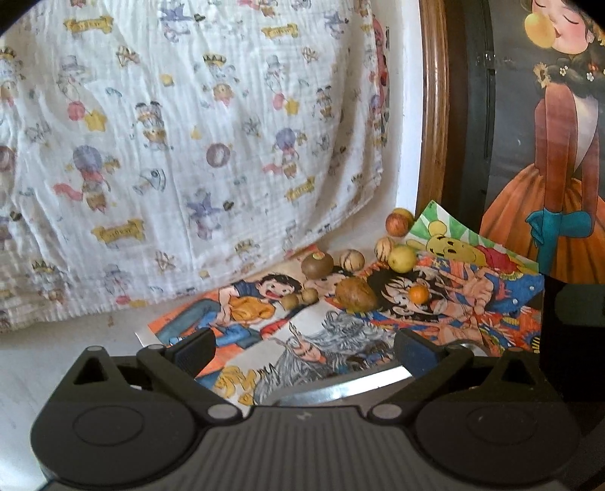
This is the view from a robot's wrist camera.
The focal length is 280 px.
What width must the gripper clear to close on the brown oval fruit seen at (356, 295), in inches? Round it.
That'd be about 2 inches.

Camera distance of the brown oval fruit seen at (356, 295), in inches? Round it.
Approximately 17 inches.

